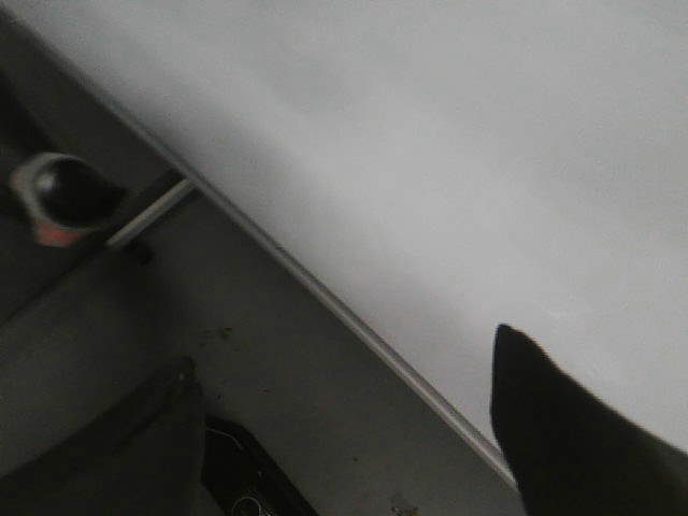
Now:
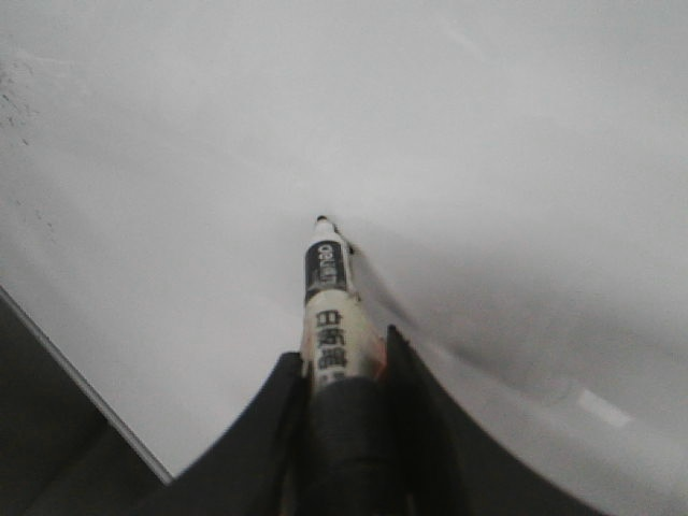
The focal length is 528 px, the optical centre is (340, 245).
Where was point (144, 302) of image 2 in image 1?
[267, 65]
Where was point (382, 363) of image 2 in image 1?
on the gripper
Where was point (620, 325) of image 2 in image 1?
[618, 36]
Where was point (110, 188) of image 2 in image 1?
out of view
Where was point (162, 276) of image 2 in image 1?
[293, 40]
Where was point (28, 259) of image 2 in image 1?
[151, 38]
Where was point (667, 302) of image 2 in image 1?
[645, 19]
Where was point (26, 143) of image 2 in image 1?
out of view
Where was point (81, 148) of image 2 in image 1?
out of view
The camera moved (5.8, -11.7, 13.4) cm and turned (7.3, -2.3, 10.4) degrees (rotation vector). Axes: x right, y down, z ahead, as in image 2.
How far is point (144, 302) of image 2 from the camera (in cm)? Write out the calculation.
In image 1: (267, 65)
Lens distortion: small
Without the rotation = (267, 65) rotated by (-7.3, 2.3, -10.4) degrees = (266, 151)
Shift in y = 151 - 302 = -151 px
Pixels from centre = 151 - 245 = -94 px
Depth = (focal length * move down - pixels from centre * move ahead) / shift = (528 * (-11.7) - (-94) * 13.4) / (-151) = (-6177.6 - (-1259.6)) / (-151) = -4918 / (-151) = 32.6 cm
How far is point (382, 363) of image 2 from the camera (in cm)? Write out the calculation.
In image 1: it moves with the camera, so can't triangulate
Depth: about 11.1 cm
